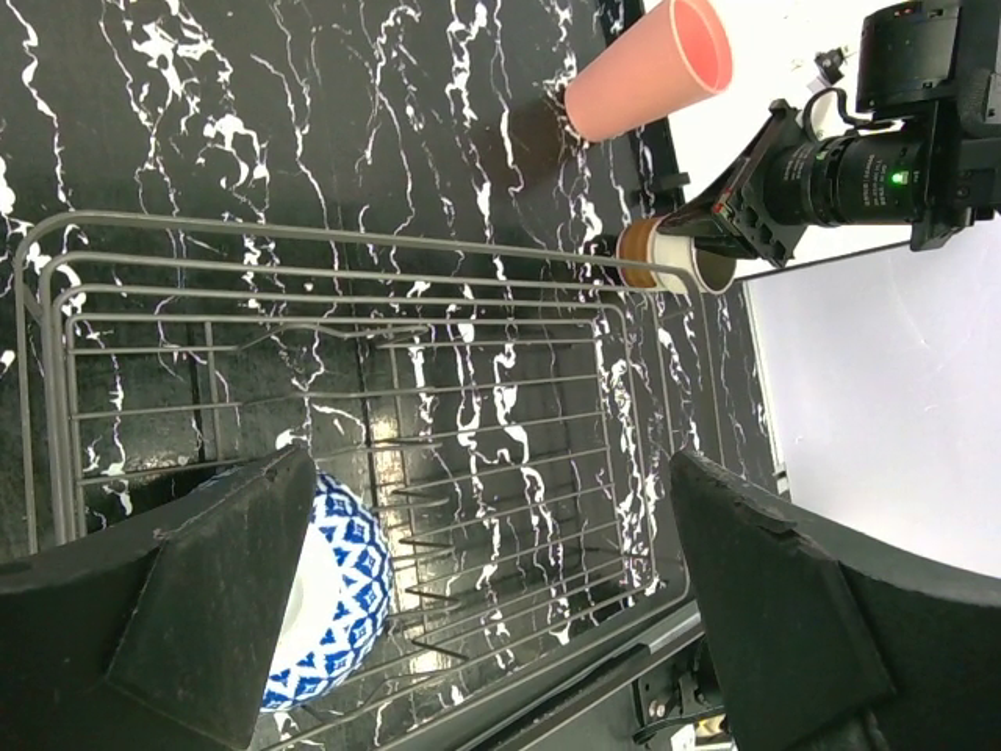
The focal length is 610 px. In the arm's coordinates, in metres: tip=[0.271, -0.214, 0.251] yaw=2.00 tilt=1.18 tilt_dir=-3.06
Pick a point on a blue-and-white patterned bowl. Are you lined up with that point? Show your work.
Blue-and-white patterned bowl: pixel (338, 601)
Where the gripper would land, going straight down: (216, 476)
Gap right in the picture ≈ 0.027 m
Gap up in the picture ≈ -0.054 m
Picture right, in the arm's axes = (cos(yaw), sin(yaw)) = (cos(2.00), sin(2.00)) = (-0.416, 0.909)
Picture up, in the arm's axes = (-sin(yaw), cos(yaw)) = (-0.909, -0.416)
Move = gap right × picture right + gap up × picture up = 0.027 × (-0.416, 0.909) + (-0.054) × (-0.909, -0.416) = (0.038, 0.047) m
Goal = tip + move = (0.271, -0.214) + (0.038, 0.047) = (0.309, -0.167) m
Distance to move = √(0.038² + 0.047²) = 0.060 m
Lined up (within 0.02 m)? 0.060 ≥ 0.02, so no
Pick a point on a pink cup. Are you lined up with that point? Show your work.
Pink cup: pixel (668, 63)
Where the gripper would land, going straight down: (216, 476)
Gap right in the picture ≈ 0.264 m
Gap up in the picture ≈ 0.318 m
Picture right, in the arm's axes = (cos(yaw), sin(yaw)) = (cos(2.00), sin(2.00)) = (-0.416, 0.909)
Picture up, in the arm's axes = (-sin(yaw), cos(yaw)) = (-0.909, -0.416)
Move = gap right × picture right + gap up × picture up = 0.264 × (-0.416, 0.909) + 0.318 × (-0.909, -0.416) = (-0.399, 0.108) m
Goal = tip + move = (0.271, -0.214) + (-0.399, 0.108) = (-0.128, -0.106) m
Distance to move = √((-0.399)² + 0.108²) = 0.413 m
Lined up (within 0.02 m)? 0.413 ≥ 0.02, so no
